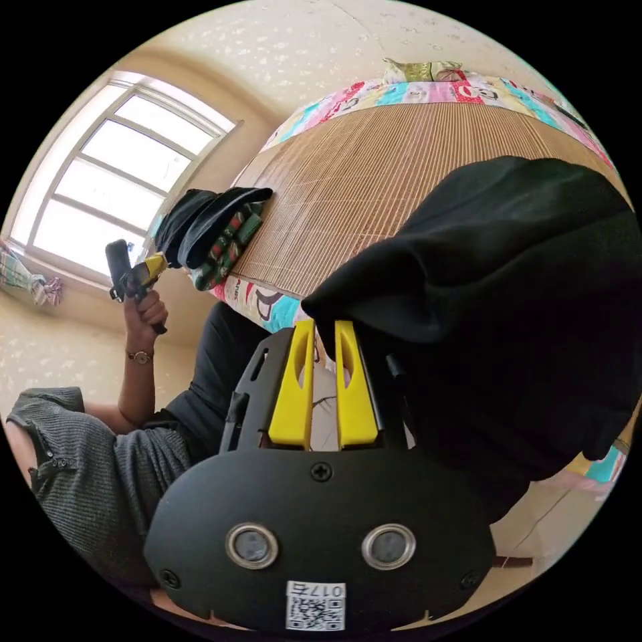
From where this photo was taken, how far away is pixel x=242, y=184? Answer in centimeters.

80.3

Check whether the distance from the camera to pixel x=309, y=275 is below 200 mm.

no

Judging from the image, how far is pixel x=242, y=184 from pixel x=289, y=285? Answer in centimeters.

89.8

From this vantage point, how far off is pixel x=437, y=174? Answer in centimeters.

23.5

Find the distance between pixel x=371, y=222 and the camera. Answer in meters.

0.289

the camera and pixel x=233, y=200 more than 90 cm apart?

no

